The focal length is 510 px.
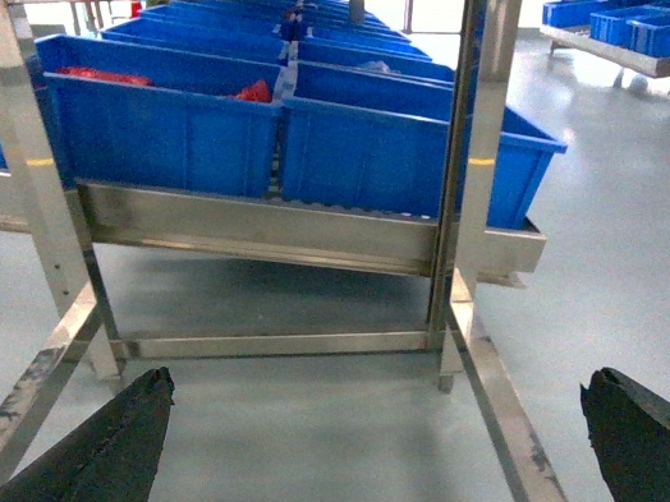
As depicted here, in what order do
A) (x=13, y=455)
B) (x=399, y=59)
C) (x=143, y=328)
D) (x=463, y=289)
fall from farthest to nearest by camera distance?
(x=399, y=59) → (x=143, y=328) → (x=463, y=289) → (x=13, y=455)

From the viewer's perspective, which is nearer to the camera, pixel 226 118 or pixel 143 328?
pixel 226 118

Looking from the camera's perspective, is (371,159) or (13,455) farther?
(371,159)

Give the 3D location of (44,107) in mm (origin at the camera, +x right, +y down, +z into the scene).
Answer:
(-371, -183, 649)

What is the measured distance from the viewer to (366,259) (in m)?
0.914

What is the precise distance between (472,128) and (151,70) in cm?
73.2

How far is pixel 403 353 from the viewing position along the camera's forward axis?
0.986 metres

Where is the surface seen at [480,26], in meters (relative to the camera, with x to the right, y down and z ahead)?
(0.176, -0.273, 0.629)

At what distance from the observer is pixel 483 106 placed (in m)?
0.661

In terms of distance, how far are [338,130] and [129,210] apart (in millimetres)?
364

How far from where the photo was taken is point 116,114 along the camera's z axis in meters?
0.796

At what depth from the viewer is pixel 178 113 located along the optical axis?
0.797m

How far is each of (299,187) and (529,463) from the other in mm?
551

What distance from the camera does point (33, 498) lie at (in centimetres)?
6.6

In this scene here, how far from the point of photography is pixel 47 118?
0.658 metres

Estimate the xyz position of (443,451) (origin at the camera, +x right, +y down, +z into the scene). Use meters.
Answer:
(0.168, 0.314, 0.787)

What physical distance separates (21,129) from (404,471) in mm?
709

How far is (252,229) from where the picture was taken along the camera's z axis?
0.864 m

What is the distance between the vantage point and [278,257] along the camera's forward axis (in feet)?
2.942

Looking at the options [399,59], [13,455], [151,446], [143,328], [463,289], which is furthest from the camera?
[399,59]

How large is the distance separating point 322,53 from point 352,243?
0.805 m

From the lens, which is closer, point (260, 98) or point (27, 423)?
point (27, 423)

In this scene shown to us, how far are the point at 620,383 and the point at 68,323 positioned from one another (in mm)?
783
